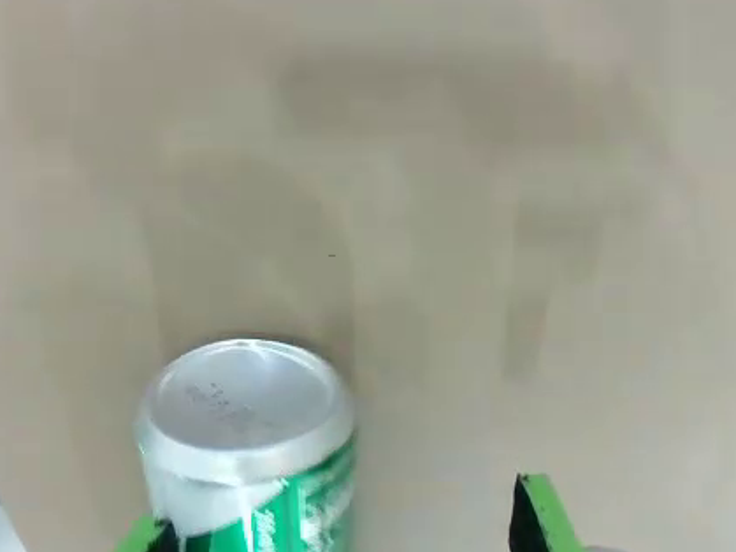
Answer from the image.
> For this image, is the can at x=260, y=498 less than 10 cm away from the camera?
no
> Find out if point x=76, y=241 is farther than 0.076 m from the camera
yes
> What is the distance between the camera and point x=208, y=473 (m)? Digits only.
0.13
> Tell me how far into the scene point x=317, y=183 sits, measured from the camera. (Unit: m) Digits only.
0.15
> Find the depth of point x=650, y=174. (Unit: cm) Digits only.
14
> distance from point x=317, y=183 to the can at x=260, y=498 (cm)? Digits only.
7
